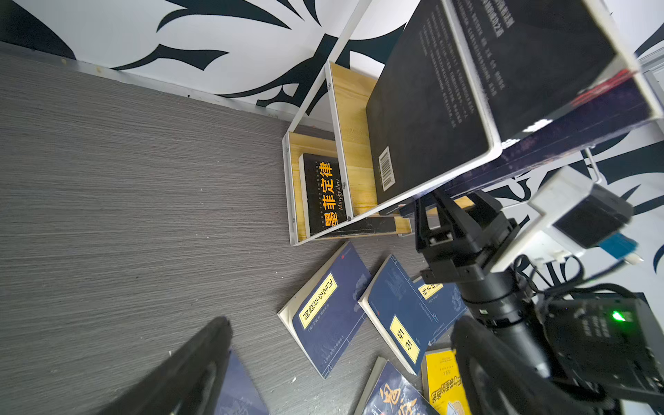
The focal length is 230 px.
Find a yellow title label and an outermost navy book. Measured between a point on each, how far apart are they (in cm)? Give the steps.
Yellow title label: at (328, 286), depth ≈ 42.6 cm
Outermost navy book: at (323, 316), depth ≈ 40.7 cm
Difference in the image plane ≈ 4.3 cm
Depth difference = 42.6 − 40.7 = 1.9 cm
Total distance = √(difference in the image plane² + depth difference²) = √(4.3² + 1.9²) = 4.7 cm
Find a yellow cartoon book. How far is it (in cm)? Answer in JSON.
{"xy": [441, 378], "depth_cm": 50.2}
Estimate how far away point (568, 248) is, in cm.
17.1
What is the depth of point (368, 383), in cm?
42.4
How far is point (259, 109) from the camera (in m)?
0.499
